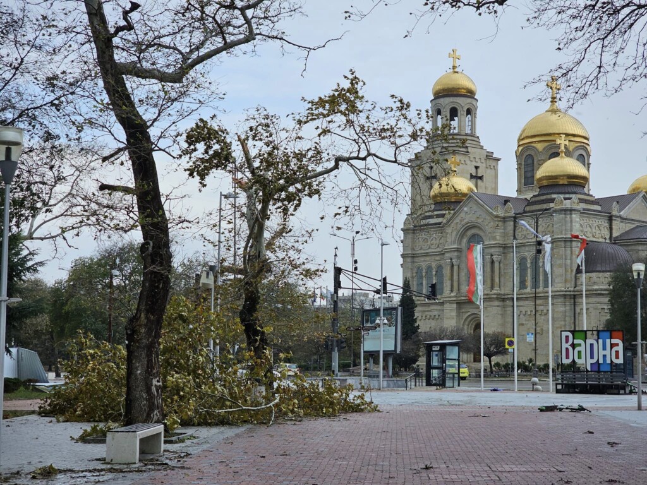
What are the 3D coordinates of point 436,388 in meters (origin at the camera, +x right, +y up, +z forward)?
(5.75, -7.41, 46.84)

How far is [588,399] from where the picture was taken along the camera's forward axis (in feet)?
109

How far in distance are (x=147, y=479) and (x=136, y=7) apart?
703 cm

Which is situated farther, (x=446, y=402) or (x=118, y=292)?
(x=118, y=292)

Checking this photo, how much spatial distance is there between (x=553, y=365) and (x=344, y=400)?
59366 mm

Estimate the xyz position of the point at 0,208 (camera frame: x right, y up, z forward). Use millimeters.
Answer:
(-7617, 812, 21781)

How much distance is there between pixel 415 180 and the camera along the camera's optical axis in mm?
17625

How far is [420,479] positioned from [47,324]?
214ft

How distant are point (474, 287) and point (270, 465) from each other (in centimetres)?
4462

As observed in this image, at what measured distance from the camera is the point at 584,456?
13.1m

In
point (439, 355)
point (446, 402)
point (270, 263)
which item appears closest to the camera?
point (270, 263)

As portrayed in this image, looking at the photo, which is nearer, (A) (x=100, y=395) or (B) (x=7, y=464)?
(B) (x=7, y=464)

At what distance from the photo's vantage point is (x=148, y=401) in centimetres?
1401

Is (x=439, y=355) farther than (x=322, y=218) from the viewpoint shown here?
Yes

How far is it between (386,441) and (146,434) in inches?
192

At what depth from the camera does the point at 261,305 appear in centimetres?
2747

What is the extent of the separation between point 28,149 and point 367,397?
21.0 metres

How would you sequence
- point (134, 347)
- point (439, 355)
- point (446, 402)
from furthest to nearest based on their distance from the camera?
point (439, 355)
point (446, 402)
point (134, 347)

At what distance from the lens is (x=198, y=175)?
1820 cm

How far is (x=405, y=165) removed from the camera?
62.1 ft

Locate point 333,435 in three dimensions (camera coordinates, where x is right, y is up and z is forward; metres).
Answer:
(0.19, -3.48, 16.64)

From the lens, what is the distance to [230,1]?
579 inches

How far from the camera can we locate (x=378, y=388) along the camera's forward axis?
46219mm
